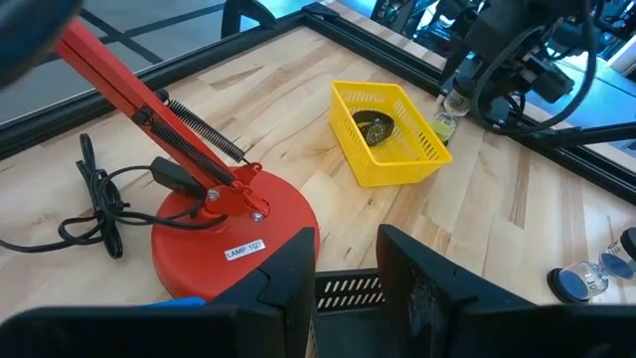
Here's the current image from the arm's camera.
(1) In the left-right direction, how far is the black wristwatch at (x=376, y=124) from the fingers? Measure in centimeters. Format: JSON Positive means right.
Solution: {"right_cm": 6.3}
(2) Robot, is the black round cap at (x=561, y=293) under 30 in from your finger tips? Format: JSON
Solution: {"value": true}
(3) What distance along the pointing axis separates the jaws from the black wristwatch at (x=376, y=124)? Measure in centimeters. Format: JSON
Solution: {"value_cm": 33.1}
